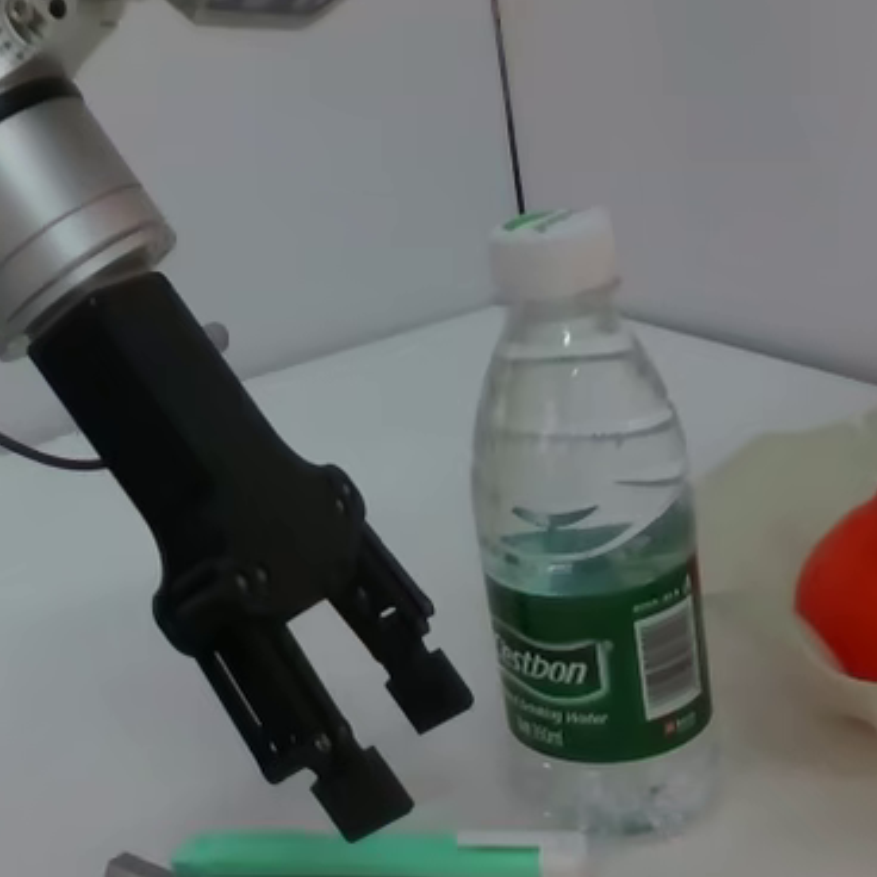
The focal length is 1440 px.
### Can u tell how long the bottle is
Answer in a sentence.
I make the bottle about 17.5cm.

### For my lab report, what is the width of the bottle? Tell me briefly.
Best guess: 5.6cm.

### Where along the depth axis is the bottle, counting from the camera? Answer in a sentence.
It's about 37.7cm away.

